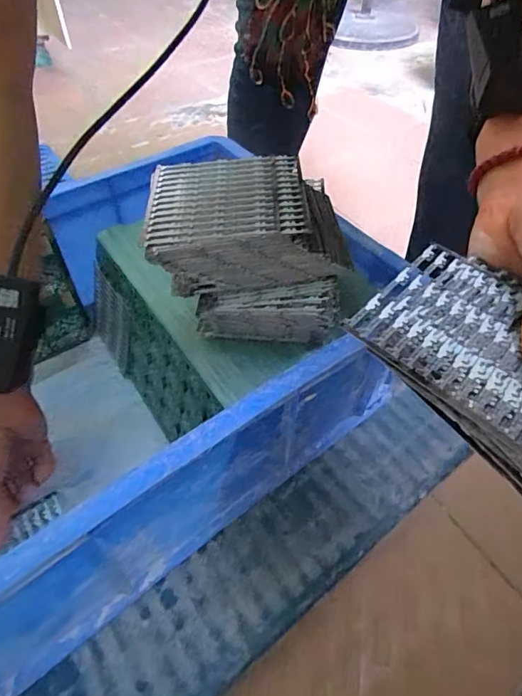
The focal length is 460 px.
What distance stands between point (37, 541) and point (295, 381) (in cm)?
17.4

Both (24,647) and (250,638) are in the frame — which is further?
(250,638)

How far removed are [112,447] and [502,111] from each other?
16.98 inches

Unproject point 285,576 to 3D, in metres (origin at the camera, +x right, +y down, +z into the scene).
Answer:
(0.021, 0.184, 0.407)

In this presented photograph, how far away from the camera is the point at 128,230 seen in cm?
48.0

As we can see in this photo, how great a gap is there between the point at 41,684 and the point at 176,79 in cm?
160.3

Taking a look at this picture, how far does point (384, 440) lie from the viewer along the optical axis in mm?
481

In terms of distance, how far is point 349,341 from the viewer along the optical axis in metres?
0.340

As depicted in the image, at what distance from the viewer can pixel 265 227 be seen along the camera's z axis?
0.289 metres

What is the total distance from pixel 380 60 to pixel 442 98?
4.456 ft

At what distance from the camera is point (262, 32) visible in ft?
1.521

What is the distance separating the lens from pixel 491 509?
0.583 m

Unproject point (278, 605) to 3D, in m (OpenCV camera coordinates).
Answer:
(0.015, 0.200, 0.396)

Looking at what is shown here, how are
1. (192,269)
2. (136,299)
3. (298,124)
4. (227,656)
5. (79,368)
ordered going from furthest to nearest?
(298,124) > (79,368) > (136,299) > (227,656) > (192,269)

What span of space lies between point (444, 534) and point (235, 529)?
0.902 ft

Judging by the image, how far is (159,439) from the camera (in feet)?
1.565

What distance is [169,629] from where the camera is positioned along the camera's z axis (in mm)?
389

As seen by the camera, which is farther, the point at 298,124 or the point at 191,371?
the point at 298,124

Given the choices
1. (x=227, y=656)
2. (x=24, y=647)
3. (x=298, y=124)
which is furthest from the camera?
(x=298, y=124)

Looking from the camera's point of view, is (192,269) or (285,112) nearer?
(192,269)

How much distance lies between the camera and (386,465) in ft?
1.516

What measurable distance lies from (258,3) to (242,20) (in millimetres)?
32

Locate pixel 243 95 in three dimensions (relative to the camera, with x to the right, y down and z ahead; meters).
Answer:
(-0.023, -0.336, 0.569)
